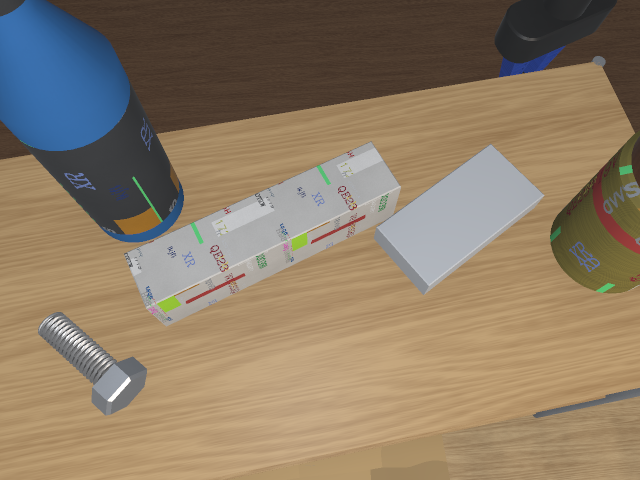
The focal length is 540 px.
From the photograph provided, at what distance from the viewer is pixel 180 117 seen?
1623mm

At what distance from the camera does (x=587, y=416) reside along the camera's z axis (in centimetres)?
71.7

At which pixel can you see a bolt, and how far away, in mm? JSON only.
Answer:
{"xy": [95, 364], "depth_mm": 339}

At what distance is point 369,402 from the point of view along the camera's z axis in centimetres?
35.2

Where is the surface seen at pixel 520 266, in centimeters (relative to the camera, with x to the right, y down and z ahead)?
(14.4, 1.9, 38.8)

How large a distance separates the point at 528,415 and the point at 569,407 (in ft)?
0.352

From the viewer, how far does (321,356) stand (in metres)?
0.363

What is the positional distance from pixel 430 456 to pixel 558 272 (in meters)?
0.405

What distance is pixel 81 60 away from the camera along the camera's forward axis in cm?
25.5

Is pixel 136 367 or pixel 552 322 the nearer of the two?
pixel 136 367

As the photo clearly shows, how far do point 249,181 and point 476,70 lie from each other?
1.467m

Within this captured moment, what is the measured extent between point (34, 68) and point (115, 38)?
5.536 feet

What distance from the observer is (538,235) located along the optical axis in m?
0.397

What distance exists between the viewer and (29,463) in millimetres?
338

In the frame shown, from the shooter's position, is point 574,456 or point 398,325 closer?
point 398,325

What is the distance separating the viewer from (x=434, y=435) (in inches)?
27.42

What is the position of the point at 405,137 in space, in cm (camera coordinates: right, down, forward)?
(6.8, -8.1, 42.9)

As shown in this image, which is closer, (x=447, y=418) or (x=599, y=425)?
(x=447, y=418)
